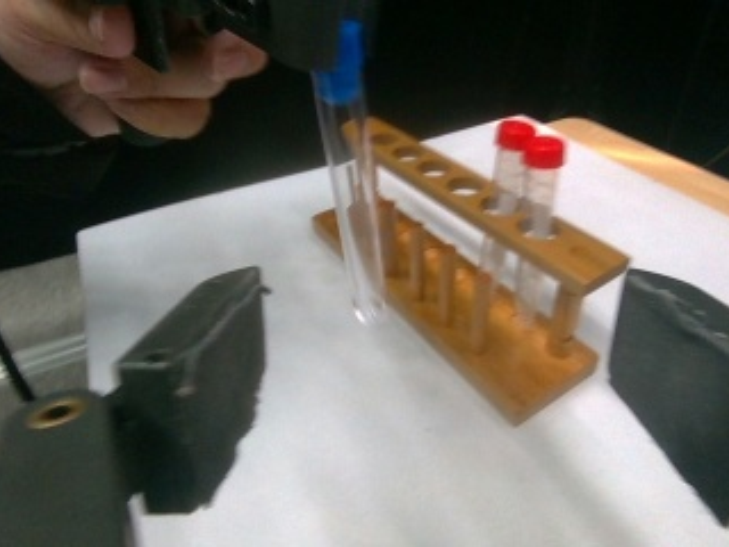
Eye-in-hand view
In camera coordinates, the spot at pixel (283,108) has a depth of 1.227 meters.
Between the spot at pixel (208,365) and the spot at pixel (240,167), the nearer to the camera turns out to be the spot at pixel (208,365).
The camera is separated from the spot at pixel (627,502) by 0.228 meters.
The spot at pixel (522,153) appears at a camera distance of 0.246 meters.
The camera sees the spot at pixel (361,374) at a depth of 0.304 meters.
